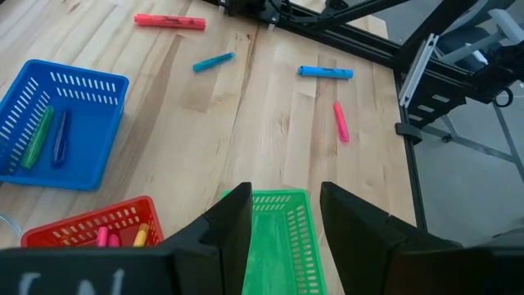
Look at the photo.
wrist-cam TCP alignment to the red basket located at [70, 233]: left: 0.210 m, down: 0.116 m
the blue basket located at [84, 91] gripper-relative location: left: 0.254 m, up: 0.009 m, forward: 0.263 m
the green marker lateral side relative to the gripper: left
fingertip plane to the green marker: 0.193 m
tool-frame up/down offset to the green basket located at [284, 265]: down: 0.204 m
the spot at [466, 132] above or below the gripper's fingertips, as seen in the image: above
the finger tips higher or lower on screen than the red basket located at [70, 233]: higher
